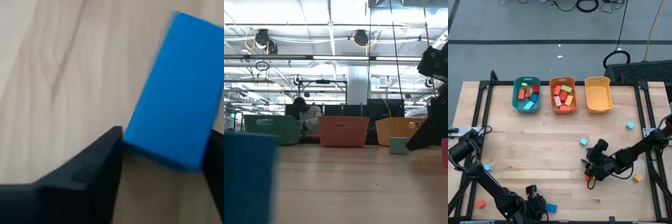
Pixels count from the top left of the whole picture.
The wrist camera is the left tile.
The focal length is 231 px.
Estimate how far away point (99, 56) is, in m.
0.121
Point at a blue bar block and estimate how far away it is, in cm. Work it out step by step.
Position in the image: (184, 82)
Edge pixels: (147, 79), (218, 104)
Span in the image = sqrt((218 - 147)^2 + (104 - 79)^2) = 75 px
True span: about 2.9 cm
Depth = focal length * true span / span in the image = 231 * 2.9 / 75 = 8.9 cm
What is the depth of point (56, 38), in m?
0.122
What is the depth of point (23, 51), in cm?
11.8
